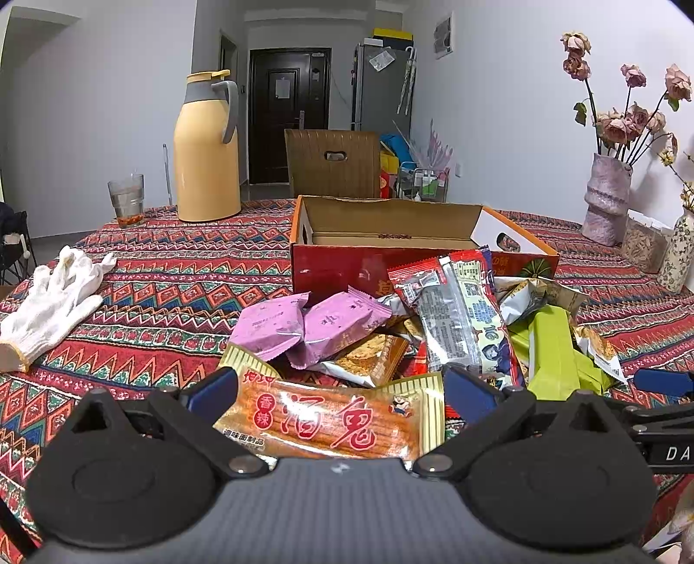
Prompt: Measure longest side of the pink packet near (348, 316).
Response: 88mm

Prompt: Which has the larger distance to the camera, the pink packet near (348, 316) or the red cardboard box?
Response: the red cardboard box

